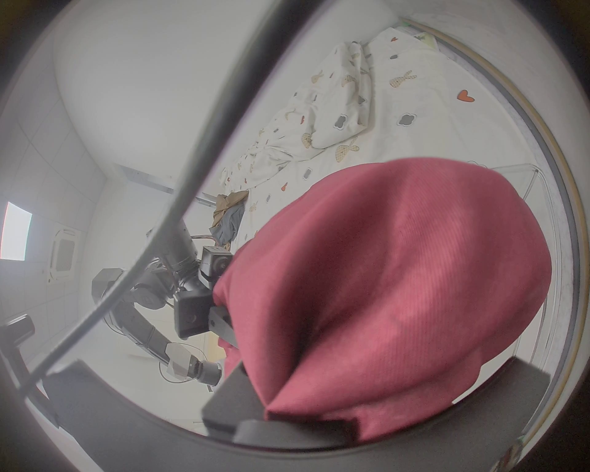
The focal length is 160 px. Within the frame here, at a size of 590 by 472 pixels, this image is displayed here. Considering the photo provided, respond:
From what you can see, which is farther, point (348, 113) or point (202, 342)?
point (202, 342)

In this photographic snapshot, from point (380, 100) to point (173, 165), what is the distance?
7.648ft

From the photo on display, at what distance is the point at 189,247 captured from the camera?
0.645 ft

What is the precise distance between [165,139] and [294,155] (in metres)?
1.609

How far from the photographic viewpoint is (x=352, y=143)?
1.223 feet

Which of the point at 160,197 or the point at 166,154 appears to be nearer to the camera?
the point at 166,154

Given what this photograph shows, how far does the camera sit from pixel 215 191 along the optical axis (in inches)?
86.99

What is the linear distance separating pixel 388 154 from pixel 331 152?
0.656 feet

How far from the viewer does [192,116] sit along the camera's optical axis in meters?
0.949

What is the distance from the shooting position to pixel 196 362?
0.384 m

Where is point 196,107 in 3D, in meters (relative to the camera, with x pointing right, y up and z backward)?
(-0.736, 0.972, -0.867)

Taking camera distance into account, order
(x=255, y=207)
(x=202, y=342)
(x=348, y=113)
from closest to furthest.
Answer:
(x=348, y=113)
(x=255, y=207)
(x=202, y=342)

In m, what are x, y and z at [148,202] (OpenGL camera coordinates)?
(-3.190, 0.757, -2.697)

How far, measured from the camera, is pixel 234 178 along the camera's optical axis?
1.343 meters

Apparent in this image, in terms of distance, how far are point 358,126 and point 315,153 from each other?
18.2 centimetres

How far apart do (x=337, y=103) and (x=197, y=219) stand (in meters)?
3.840

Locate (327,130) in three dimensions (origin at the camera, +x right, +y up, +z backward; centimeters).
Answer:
(9.2, 29.8, -39.1)

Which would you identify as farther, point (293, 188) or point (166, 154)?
point (166, 154)

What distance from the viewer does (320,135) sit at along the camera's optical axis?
1.375 ft

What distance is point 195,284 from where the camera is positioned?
0.178 meters

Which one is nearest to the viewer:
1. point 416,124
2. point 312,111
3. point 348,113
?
point 416,124

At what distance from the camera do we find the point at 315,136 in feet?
1.432

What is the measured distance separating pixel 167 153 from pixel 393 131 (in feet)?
7.129
